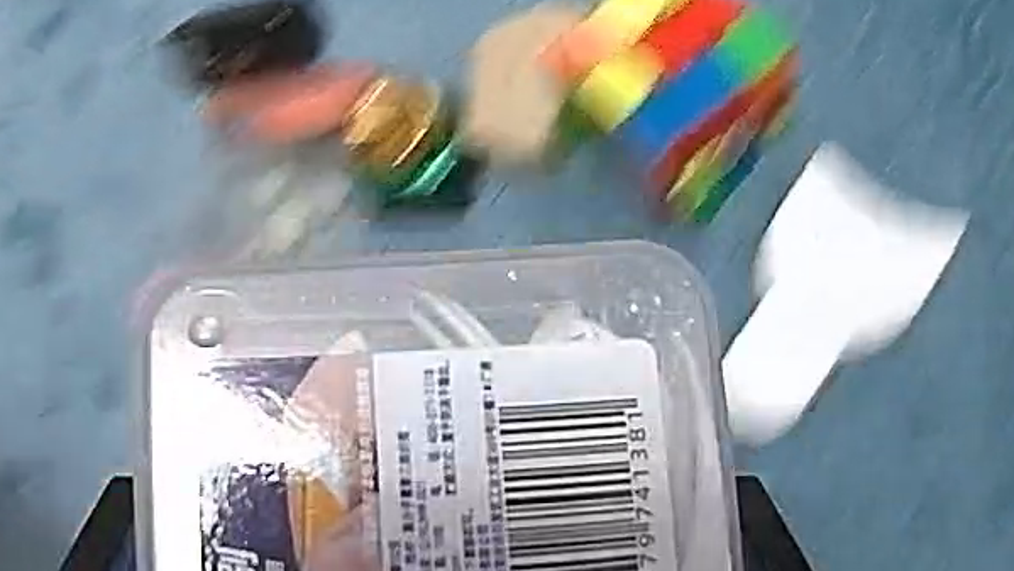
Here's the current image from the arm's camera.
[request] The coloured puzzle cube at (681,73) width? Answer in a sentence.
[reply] Edge to edge, the coloured puzzle cube at (681,73) spans 65 mm.
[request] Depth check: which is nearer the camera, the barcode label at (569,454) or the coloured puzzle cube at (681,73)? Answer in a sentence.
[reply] Of the barcode label at (569,454) and the coloured puzzle cube at (681,73), the one in front from the camera's view is the barcode label.
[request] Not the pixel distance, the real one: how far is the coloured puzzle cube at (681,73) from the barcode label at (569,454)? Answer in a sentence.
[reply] Measured in 3D, the distance from the coloured puzzle cube at (681,73) to the barcode label at (569,454) is 216 mm.
